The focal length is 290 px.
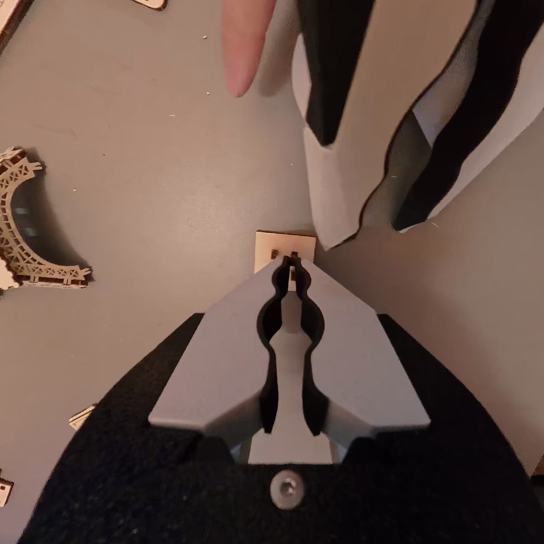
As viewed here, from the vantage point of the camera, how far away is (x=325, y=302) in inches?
3.96

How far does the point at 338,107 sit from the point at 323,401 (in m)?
0.070

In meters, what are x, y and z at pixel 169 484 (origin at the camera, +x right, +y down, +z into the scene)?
(-0.017, 0.037, 0.049)

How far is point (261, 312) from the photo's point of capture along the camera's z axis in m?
0.097

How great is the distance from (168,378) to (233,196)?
0.336 feet

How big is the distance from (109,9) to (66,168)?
2.77 inches

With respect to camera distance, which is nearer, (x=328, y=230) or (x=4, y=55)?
(x=328, y=230)

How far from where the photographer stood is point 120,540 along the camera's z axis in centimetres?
4.3

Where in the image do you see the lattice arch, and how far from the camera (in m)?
[4, 232], 0.144 m

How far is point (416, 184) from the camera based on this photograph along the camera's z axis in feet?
0.409

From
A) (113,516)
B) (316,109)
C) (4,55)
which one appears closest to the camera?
(113,516)

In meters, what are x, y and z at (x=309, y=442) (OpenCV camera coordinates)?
(0.030, 0.128, 0.207)

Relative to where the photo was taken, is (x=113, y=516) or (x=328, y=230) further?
(x=328, y=230)

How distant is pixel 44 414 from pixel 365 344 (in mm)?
244

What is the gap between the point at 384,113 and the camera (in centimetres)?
7.4

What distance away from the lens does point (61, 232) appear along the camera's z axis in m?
0.167

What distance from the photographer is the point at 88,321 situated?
18.5 cm

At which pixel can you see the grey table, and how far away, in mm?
(124,125), 146 mm

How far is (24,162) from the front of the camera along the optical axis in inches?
5.85
